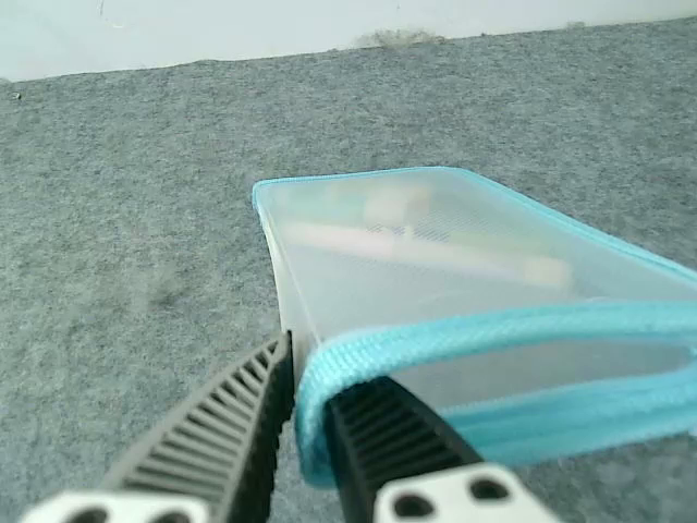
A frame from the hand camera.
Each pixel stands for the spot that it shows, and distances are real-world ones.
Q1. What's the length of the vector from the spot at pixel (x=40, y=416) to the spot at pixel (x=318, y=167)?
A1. 18.2 cm

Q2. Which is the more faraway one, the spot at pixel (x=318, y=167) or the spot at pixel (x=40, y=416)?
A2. the spot at pixel (x=318, y=167)

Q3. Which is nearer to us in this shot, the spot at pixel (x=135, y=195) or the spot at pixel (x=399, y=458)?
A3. the spot at pixel (x=399, y=458)

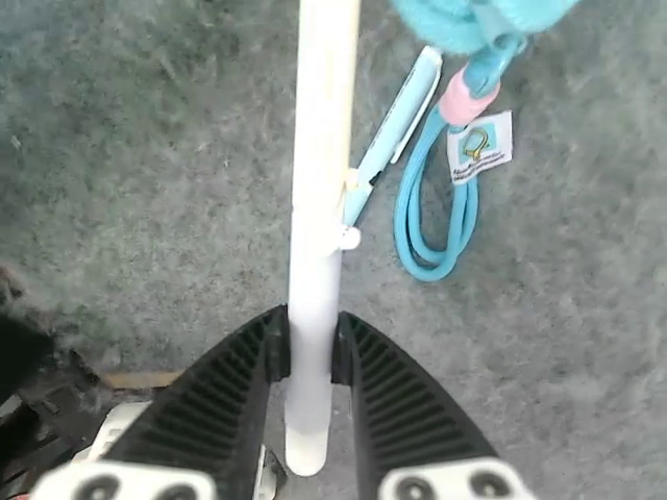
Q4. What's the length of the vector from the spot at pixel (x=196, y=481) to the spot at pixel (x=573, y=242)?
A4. 21.7 cm

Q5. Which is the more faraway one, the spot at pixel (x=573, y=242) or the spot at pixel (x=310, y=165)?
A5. the spot at pixel (x=573, y=242)

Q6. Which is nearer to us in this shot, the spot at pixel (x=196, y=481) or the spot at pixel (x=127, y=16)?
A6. the spot at pixel (x=196, y=481)

